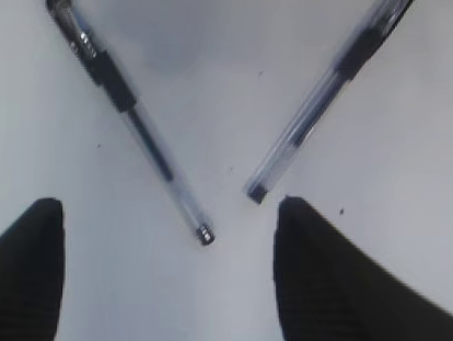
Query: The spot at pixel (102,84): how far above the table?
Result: 0.0 cm
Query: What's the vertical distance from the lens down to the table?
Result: 26.3 cm
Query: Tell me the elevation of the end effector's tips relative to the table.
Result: 15.0 cm
